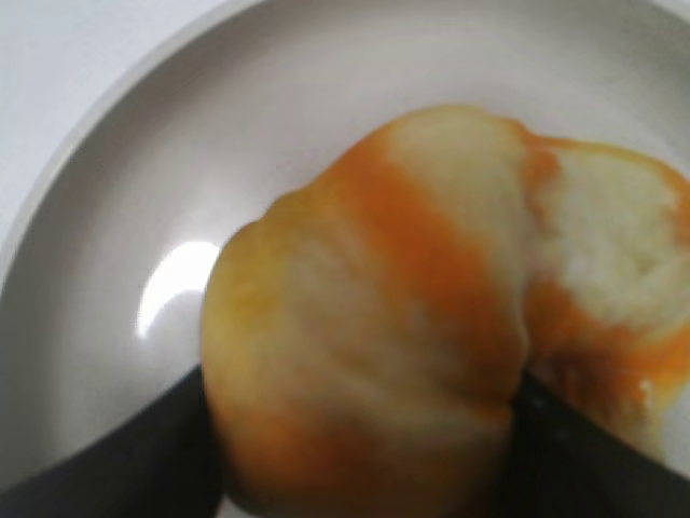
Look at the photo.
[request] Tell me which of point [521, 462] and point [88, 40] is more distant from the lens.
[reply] Point [88, 40].
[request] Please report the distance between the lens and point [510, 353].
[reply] 9.4 cm.
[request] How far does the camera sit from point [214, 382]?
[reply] 9.4 cm.
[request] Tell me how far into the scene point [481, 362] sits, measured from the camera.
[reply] 9.1 cm.
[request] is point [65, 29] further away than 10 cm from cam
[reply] Yes.
